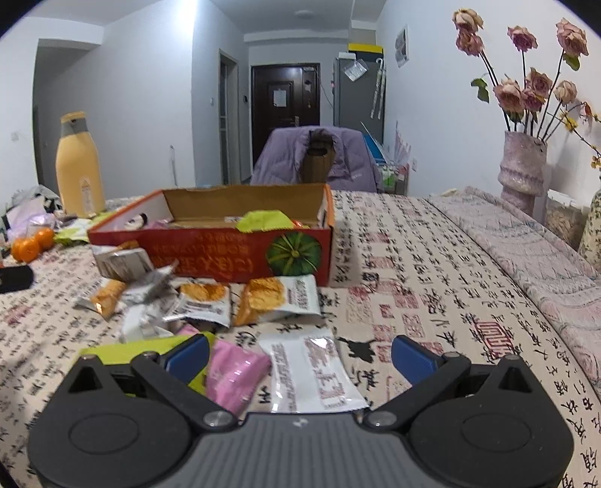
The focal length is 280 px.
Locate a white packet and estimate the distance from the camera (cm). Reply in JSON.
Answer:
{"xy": [311, 372], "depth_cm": 20.5}

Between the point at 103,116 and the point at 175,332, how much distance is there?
3591mm

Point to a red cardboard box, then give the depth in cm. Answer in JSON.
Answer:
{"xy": [225, 251], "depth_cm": 29.8}

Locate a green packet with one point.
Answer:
(128, 352)

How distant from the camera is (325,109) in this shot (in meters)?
4.206

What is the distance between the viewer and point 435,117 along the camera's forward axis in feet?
4.359

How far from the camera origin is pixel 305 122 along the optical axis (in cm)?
433.9

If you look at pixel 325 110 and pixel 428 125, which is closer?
pixel 428 125

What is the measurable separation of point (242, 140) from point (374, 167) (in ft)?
11.900

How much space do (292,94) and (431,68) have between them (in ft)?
11.461

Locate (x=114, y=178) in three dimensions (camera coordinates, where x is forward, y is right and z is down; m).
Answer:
(2.682, -2.249, -1.121)

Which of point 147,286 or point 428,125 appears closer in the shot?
point 147,286

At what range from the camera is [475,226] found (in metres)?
0.477

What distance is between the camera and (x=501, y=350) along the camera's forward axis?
209 millimetres

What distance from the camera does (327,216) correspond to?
0.334 metres

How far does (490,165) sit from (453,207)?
0.502 m

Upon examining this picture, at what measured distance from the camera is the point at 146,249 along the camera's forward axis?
302mm

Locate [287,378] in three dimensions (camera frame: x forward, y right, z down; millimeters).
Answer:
(200, -11, 81)

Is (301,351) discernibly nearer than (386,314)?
Yes

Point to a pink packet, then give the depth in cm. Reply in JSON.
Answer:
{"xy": [232, 372], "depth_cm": 18.1}

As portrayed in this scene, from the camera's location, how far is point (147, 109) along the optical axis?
2.318m
